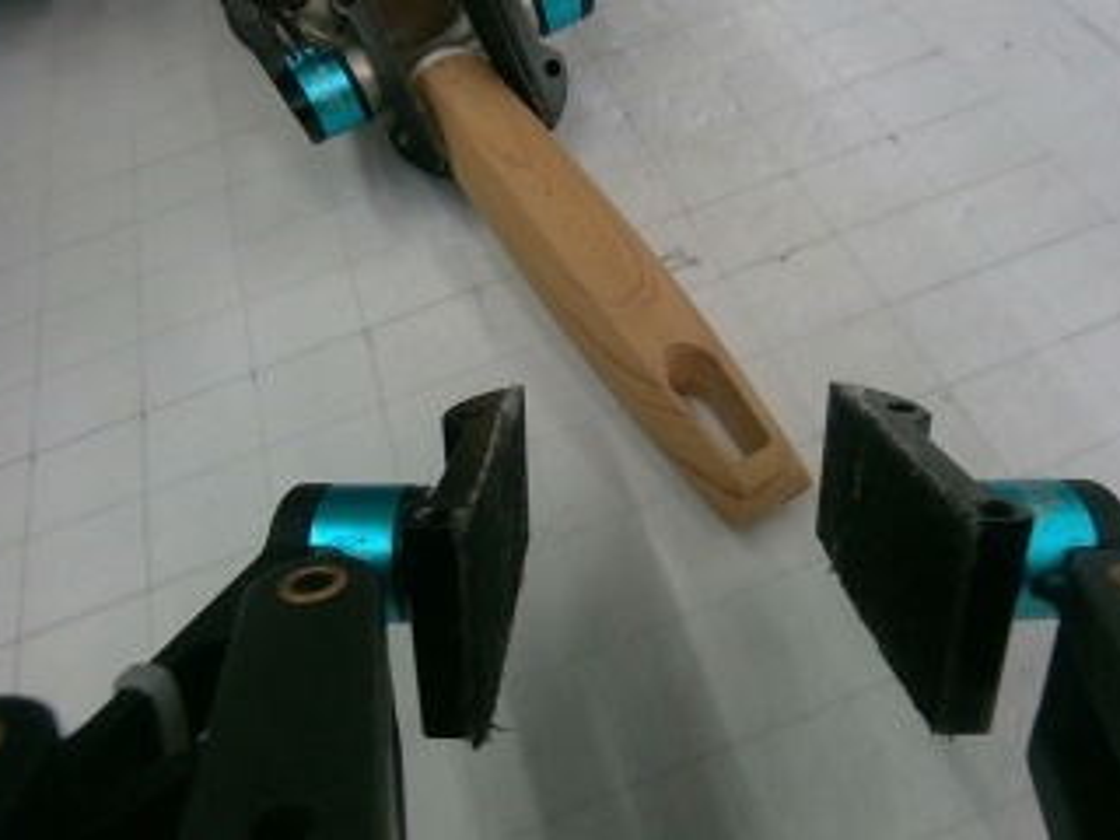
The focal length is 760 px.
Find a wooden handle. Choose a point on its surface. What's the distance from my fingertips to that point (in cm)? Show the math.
Where the fingertips would meet: pixel (659, 463), depth ≈ 11.2 cm
Wooden handle: pixel (621, 306), depth ≈ 12.8 cm
Ahead = object depth − fingertip depth = 12.8 − 11.2 = 1.6 cm
Right of the fingertips ≈ -0.5 cm
Down from the fingertips ≈ -2.5 cm
Distance = √(ahead² + right² + down²) = √(1.6² + (-0.5)² + (-2.5)²) = 3.0 cm
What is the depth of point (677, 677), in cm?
11.4
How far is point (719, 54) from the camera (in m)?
0.184
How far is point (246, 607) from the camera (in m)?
0.063
